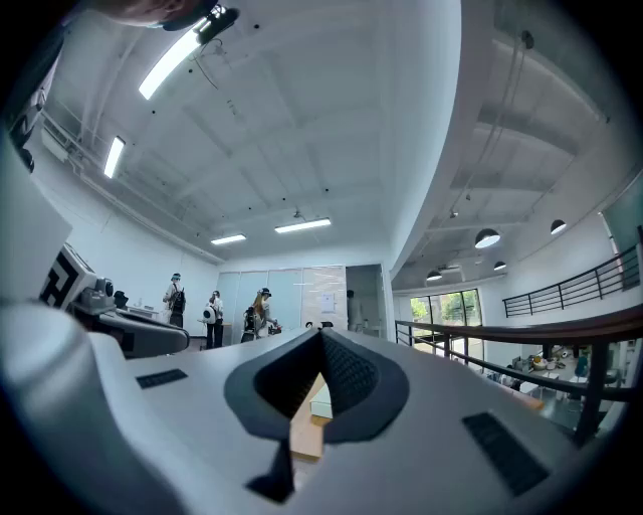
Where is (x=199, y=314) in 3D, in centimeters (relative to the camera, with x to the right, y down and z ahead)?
(-383.7, 191.5, 376.0)

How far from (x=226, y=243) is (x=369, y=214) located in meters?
4.796

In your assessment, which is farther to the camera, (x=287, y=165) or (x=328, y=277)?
(x=328, y=277)

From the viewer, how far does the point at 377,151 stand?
7.483ft

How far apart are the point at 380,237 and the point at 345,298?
173.3cm

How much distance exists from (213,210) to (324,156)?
3.374m

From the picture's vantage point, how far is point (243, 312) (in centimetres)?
381.0

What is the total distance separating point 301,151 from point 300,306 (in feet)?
10.836

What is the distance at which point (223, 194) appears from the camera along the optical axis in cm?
316.7

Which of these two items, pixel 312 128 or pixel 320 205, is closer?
pixel 312 128

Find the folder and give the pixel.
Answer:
[320, 400]

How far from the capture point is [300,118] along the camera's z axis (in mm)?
1817

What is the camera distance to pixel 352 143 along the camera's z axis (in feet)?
7.170

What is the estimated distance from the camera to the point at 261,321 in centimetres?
231.8

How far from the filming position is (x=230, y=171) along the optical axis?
2608mm

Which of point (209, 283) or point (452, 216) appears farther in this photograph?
point (209, 283)

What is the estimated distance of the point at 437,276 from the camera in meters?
4.216

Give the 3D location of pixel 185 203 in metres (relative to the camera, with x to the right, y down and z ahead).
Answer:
(-3.864, -1.395, 3.282)
